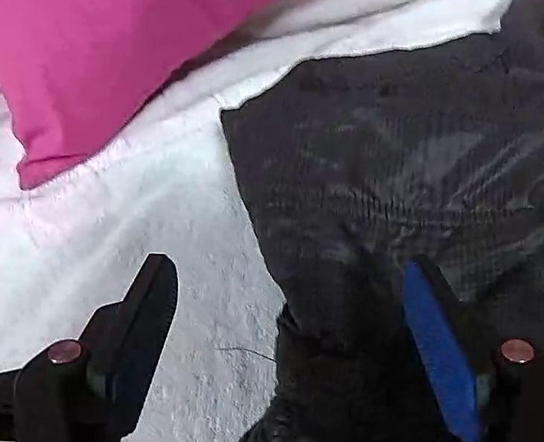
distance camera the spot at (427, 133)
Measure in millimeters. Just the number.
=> 195
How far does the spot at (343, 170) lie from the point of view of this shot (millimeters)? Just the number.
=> 197
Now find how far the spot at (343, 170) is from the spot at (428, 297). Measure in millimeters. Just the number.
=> 107
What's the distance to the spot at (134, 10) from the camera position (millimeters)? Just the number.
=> 249
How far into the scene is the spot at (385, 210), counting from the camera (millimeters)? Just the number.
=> 182
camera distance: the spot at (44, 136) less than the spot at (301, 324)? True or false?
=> false
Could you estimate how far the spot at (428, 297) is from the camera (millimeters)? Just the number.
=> 97
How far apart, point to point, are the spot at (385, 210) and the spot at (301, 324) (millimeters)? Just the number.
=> 58
